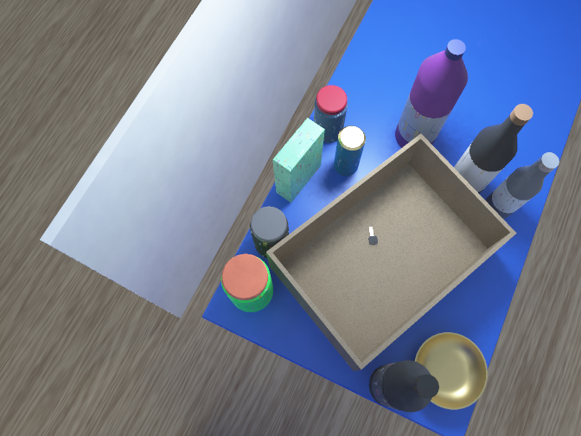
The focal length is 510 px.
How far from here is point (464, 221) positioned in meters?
1.036

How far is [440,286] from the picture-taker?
100.4 cm

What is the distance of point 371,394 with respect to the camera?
0.939 m

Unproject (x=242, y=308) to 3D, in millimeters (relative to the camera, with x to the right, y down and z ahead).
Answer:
(-89, 168, 952)

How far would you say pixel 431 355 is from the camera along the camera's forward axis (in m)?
0.961

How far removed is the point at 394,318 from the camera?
98.6 centimetres

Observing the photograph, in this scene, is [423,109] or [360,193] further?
[360,193]

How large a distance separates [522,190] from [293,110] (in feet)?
3.945

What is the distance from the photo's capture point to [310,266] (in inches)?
40.17

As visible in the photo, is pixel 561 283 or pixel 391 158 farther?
pixel 561 283

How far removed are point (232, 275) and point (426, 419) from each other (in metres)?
0.451

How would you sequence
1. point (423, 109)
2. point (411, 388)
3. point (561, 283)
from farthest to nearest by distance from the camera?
point (561, 283) > point (423, 109) > point (411, 388)

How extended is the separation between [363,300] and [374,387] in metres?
0.178

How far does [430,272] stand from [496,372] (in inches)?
35.53

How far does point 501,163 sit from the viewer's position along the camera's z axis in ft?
2.905

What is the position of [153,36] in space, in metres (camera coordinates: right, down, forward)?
(-0.561, -0.744, 2.126)

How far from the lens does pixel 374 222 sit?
41.23 inches
